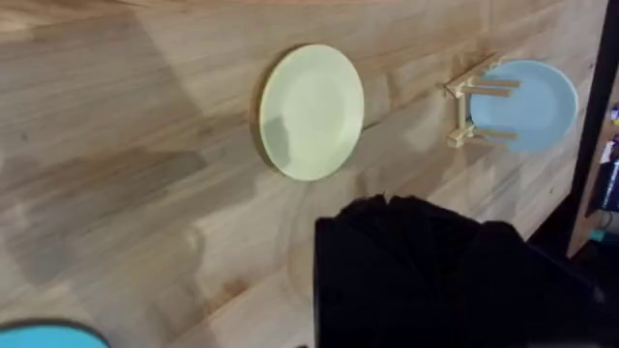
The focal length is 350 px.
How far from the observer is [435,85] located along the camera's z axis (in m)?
0.417

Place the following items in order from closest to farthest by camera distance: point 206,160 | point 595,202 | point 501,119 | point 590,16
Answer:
1. point 206,160
2. point 501,119
3. point 590,16
4. point 595,202

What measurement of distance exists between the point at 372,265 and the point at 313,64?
0.202 m

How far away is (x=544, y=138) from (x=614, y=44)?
1.417 metres

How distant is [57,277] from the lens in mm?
215

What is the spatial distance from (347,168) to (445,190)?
0.211 metres

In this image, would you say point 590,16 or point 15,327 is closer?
point 15,327

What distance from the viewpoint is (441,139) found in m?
0.457

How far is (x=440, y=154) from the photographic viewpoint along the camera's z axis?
1.525 feet

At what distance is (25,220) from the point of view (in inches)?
7.79

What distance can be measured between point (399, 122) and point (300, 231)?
0.167 m

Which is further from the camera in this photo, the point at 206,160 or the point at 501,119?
the point at 501,119

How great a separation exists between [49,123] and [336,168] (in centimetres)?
22.1

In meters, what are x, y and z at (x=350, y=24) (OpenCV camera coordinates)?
(0.039, -0.136, 0.313)

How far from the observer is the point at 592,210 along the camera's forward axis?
76.93 inches

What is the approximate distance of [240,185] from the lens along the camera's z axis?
282mm

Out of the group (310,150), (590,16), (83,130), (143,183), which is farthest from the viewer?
(590,16)

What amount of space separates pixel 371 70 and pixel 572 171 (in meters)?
0.827

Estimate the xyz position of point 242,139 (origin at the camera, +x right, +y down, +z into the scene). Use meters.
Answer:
(-0.050, -0.029, 0.273)

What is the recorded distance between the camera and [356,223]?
0.540 ft

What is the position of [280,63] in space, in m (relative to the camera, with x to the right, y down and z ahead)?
(-0.020, -0.088, 0.271)

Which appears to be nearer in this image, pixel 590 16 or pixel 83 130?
pixel 83 130

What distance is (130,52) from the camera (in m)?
0.211
